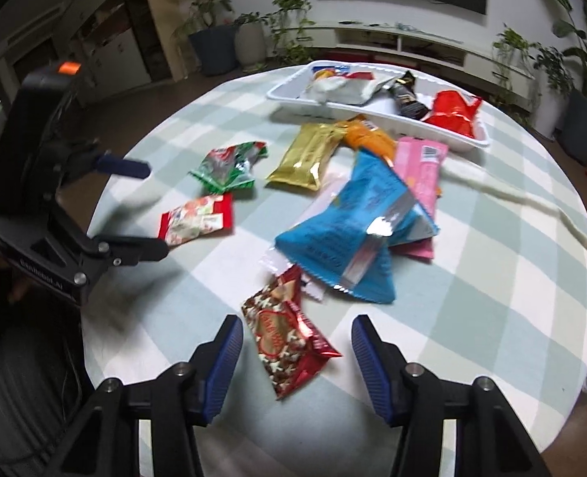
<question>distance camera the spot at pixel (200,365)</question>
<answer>7.7 centimeters</answer>
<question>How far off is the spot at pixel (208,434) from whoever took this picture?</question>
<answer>10.6 centimeters</answer>
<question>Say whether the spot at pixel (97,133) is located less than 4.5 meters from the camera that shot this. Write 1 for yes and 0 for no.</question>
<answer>1</answer>
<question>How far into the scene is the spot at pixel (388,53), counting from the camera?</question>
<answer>145.1 centimeters</answer>
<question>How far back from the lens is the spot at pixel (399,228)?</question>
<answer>12.8 centimeters</answer>
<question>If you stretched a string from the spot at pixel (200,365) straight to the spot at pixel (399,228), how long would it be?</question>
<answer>11.4 centimeters</answer>
